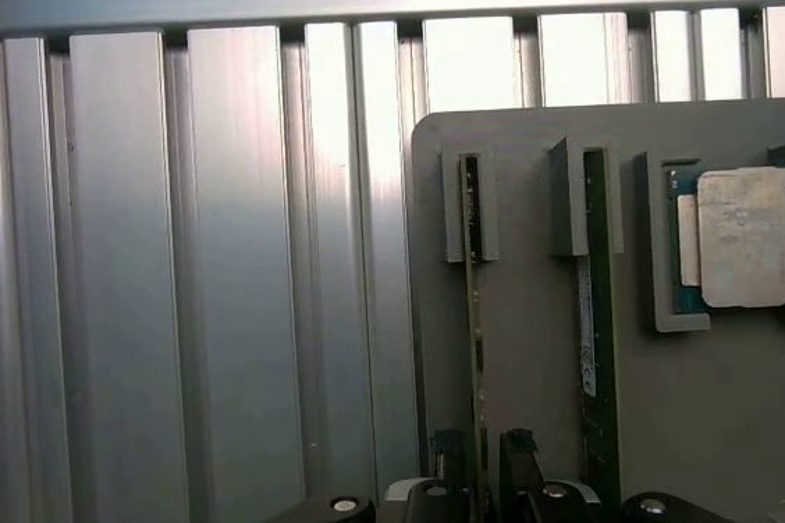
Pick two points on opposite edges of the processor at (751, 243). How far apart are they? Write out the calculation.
True size ≈ 4.3 cm
Edge pixels: (748, 168), (755, 306)
Apparent size = √((755 − 748)² + (306 − 168)²) = 138 px
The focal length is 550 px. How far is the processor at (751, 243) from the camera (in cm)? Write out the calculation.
Depth = focal length × true size / apparent size = 550 × 4.3 / 138 = 17.1 cm
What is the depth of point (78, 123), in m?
0.186
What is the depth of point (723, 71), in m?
0.191
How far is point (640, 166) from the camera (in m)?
0.178
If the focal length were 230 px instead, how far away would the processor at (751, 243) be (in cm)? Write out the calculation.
Depth = focal length × true size / apparent size = 230 × 4.3 / 138 = 7.2 cm
